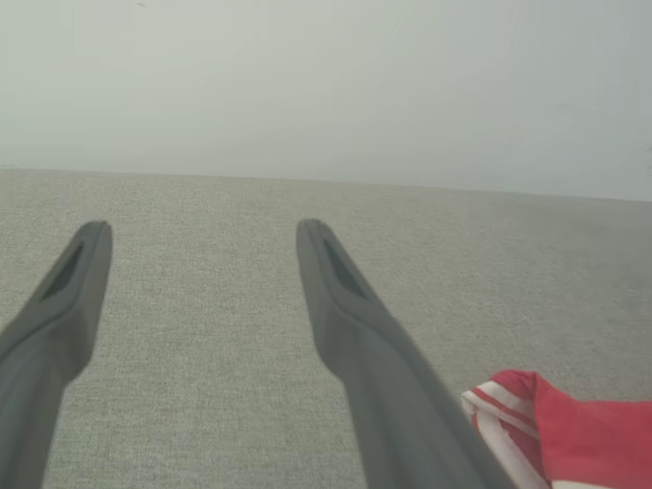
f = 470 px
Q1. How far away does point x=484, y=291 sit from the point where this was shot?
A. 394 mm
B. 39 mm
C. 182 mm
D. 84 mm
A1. A. 394 mm

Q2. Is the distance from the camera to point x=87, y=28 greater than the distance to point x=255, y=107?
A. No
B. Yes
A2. A. No

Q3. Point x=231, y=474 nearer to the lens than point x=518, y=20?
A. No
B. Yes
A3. B. Yes

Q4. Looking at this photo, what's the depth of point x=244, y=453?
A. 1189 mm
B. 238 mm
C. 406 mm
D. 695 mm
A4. B. 238 mm

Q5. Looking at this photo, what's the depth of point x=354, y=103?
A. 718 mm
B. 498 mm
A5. A. 718 mm

